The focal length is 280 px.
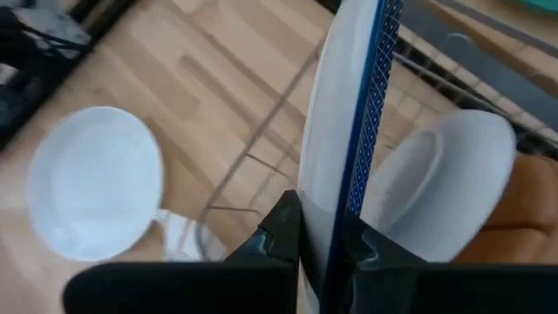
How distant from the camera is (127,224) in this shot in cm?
43.2

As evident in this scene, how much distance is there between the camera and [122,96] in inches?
18.21

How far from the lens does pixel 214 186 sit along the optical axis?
41.6cm

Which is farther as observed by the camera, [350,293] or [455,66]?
[455,66]

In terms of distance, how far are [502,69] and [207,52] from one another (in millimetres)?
417

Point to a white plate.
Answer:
(445, 182)

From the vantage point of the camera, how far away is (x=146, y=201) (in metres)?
0.431

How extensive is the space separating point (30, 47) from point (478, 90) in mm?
650

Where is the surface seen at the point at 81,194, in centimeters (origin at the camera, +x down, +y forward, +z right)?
(6.2, 45.2, -31.9)

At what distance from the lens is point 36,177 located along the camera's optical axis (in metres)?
0.471

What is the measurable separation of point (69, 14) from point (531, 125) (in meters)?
0.724

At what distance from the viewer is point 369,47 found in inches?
2.76

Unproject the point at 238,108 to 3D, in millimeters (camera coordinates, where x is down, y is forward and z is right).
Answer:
(-72, 426, -61)

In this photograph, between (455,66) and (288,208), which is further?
(455,66)

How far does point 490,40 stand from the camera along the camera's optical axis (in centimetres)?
37.5

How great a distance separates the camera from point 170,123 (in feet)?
1.449

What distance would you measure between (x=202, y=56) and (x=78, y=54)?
0.223 meters

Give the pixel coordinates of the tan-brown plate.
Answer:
(523, 209)

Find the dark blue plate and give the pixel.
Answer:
[370, 78]

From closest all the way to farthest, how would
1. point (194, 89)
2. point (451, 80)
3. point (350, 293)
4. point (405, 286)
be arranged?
point (405, 286) → point (350, 293) → point (451, 80) → point (194, 89)
